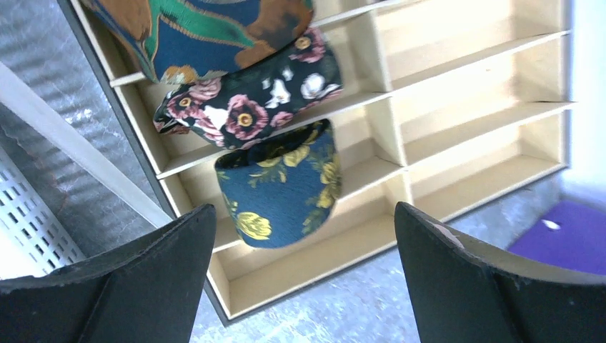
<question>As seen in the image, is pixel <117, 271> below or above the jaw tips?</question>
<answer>Below</answer>
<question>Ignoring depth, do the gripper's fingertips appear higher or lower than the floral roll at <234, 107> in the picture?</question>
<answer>Lower</answer>
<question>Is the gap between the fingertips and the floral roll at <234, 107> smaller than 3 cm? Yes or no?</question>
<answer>No</answer>
